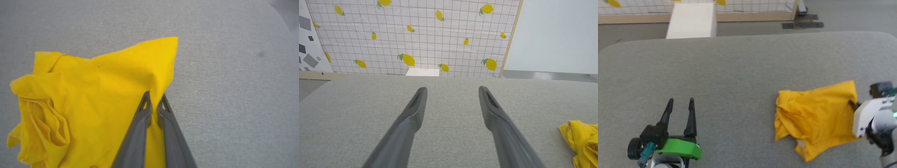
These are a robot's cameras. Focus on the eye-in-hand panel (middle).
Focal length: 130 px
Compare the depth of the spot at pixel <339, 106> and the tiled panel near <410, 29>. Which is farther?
That's the tiled panel near <410, 29>.
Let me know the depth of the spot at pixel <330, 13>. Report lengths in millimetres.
The spot at pixel <330, 13> sits about 730 millimetres away.
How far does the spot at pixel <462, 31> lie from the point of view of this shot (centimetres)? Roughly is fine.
82 centimetres or so.
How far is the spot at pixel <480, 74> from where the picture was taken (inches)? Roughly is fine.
It's 39 inches away.
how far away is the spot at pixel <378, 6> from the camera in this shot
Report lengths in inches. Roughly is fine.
29 inches.
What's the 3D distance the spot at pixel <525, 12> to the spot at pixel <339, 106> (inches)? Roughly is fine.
Around 47 inches.
